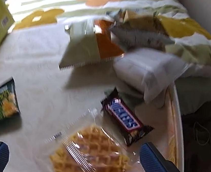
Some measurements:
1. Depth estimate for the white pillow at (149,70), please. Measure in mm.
183 mm.
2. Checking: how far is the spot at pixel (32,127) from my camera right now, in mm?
208 mm.
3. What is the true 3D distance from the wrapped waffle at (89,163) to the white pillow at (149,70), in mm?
126 mm.
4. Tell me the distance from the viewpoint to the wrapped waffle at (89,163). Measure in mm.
152 mm.
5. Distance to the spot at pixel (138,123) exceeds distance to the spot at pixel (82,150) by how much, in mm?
27 mm.
